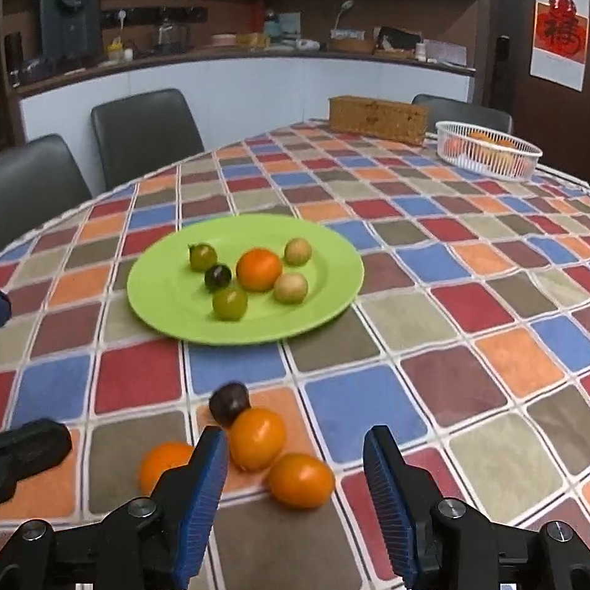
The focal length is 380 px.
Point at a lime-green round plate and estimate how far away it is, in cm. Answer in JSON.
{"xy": [167, 295], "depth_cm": 32.9}
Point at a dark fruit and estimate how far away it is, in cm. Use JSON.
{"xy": [229, 398], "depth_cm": 22.8}
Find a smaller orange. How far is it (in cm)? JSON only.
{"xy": [164, 457], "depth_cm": 18.1}
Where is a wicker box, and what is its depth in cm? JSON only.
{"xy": [401, 121], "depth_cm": 82.8}
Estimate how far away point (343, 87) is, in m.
1.734
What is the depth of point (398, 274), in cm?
37.4
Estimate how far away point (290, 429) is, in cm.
23.7
